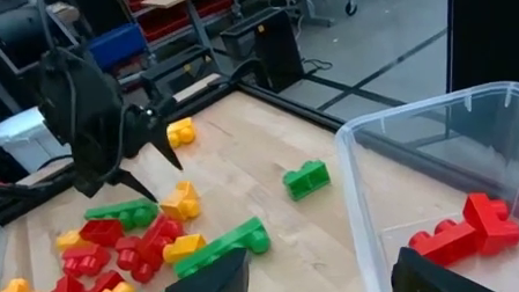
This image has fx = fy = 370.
> Scanning the photo from the right edge inward, does the green block located at (x=303, y=181) show up later than the yellow block located at (x=190, y=242)?
no
> To decrease the gap between the green block located at (x=303, y=181) and the yellow block located at (x=190, y=242) by moving only the green block located at (x=303, y=181), do I sweep it left or right in the image?
left
